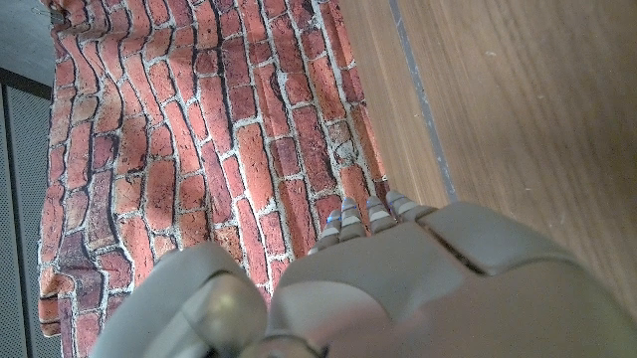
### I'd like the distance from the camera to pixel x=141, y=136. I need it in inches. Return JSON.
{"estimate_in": 24.0}

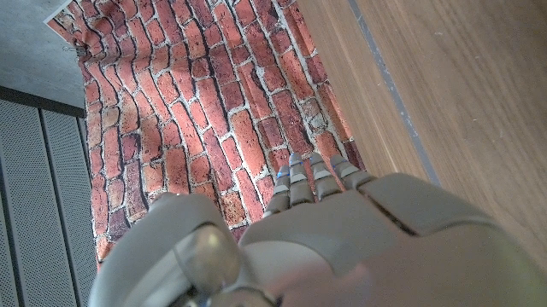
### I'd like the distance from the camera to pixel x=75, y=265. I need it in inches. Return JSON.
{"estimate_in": 42.4}

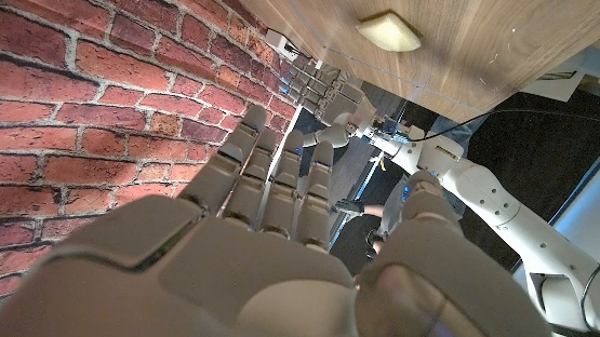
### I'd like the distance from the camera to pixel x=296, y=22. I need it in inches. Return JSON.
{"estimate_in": 26.6}

